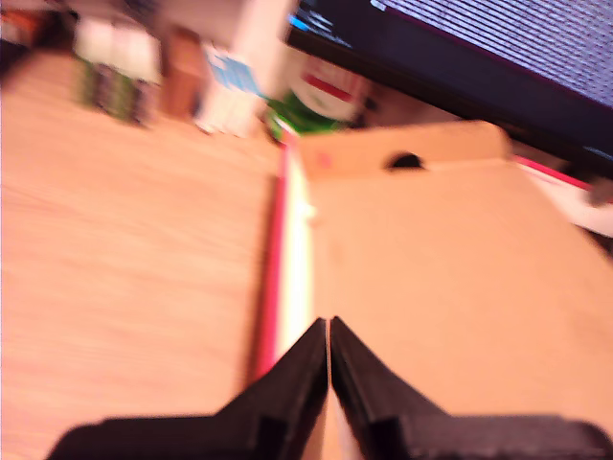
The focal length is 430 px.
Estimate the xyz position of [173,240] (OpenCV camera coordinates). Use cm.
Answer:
(-10.6, 0.1, 32.1)

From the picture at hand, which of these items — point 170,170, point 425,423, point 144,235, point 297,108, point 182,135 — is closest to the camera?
point 425,423

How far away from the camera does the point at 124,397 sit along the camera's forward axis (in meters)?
0.22

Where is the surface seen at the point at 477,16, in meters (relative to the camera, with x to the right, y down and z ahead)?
(0.160, -0.222, 0.434)

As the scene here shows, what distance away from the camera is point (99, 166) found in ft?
1.16

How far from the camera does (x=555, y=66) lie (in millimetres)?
460

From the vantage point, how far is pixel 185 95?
0.45 meters

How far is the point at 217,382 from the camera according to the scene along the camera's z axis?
244 mm

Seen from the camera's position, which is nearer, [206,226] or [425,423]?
[425,423]

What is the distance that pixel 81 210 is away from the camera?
30.9 cm

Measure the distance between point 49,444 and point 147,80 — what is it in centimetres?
31.3

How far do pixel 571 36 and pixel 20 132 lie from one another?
52.0 cm

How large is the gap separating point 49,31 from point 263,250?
36.8 cm

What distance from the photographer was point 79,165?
347 mm

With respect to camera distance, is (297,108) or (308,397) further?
(297,108)

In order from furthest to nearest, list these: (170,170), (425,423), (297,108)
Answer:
(297,108), (170,170), (425,423)

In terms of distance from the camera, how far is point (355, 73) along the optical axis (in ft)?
1.55

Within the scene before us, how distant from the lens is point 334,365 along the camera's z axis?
4.33 inches

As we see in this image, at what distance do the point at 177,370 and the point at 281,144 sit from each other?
336 mm

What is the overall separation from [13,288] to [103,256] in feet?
0.18

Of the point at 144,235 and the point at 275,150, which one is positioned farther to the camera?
the point at 275,150

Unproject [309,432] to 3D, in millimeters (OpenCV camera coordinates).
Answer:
(-2, 42, 95)

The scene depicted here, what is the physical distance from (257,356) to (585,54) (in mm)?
453
